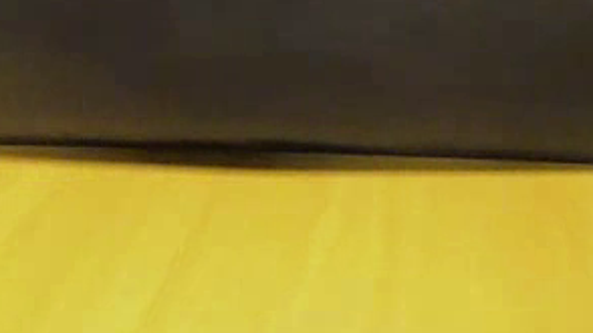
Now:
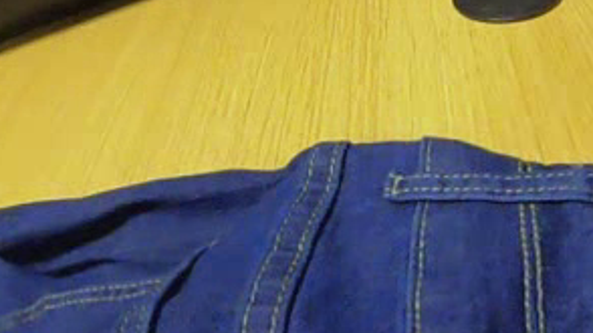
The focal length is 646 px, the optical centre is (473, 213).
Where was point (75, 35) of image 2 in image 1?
[250, 182]
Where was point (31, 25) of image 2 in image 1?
[190, 143]
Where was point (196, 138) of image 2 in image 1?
out of view
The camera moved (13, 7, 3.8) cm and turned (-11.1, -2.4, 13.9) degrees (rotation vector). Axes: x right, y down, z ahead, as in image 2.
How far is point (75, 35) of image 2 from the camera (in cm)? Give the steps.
Same point in image 1: (250, 182)
Lens distortion: too large to triangulate
Estimated depth ≈ 36.2 cm
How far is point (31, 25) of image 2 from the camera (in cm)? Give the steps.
Same point in image 1: (190, 143)
Lens distortion: too large to triangulate
Estimated depth ≈ 38.2 cm
